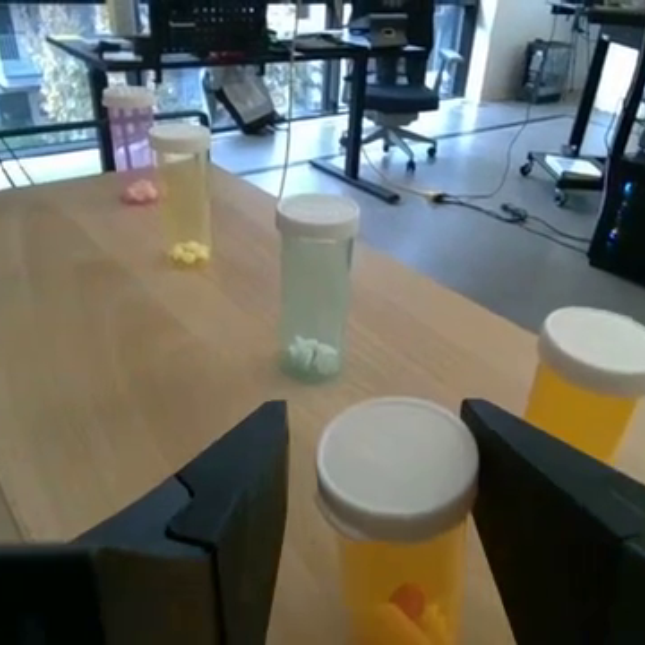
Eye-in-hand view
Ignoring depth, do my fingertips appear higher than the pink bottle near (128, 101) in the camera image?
no
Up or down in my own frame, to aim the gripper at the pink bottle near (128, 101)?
up
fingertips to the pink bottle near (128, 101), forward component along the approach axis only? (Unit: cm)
23.0
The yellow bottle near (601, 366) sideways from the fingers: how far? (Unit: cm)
right 4.6
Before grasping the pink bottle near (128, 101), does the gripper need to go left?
yes
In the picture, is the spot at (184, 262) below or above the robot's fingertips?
above
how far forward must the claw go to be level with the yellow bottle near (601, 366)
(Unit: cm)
1.3
